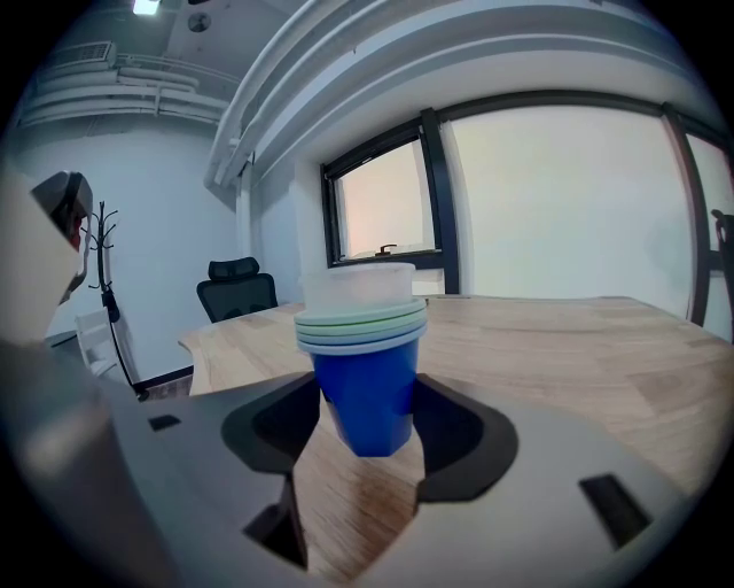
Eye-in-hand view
The depth of the spot at pixel column 325, row 265 is 54 in.
Subtracting the depth of the spot at pixel column 398, row 436 from that of the spot at pixel column 403, row 209 gives 38 in.
In terms of distance to the camera, between the spot at pixel column 340, row 249 and the spot at pixel column 484, row 225 the larger belongs to the spot at pixel column 340, row 249.
In the real scene, the spot at pixel column 403, row 209 and the spot at pixel column 325, row 265 are separated by 29 in, point to point.
The distance separating the spot at pixel column 237, row 238 and the spot at pixel column 398, row 436 is roughly 78 in.
Of the spot at pixel column 410, row 223 and the spot at pixel column 237, row 238, nearest the camera position is the spot at pixel column 410, row 223.
A string stretched from the spot at pixel column 410, row 223 to the spot at pixel column 340, row 249 would measure 24 in.
